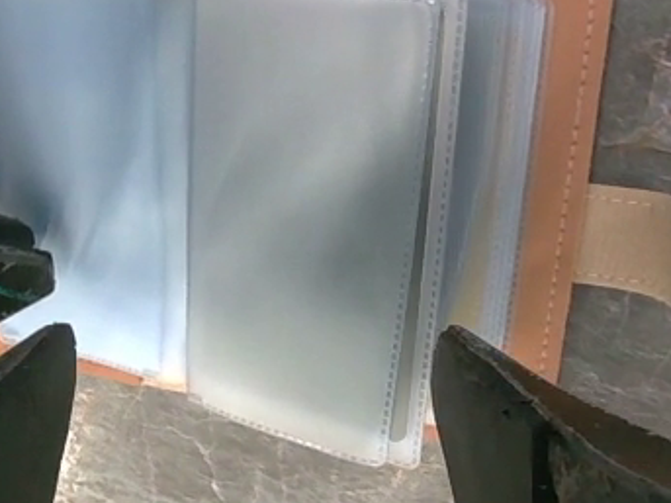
pixel (439, 42) z distance from camera: 14.8 cm
pixel (642, 106) z distance from camera: 16.0 cm
pixel (646, 102) z distance from camera: 15.9 cm
pixel (288, 10) z distance from camera: 15.2 cm
pixel (104, 445) z distance from camera: 21.2 cm
pixel (566, 306) z distance from camera: 17.0 cm
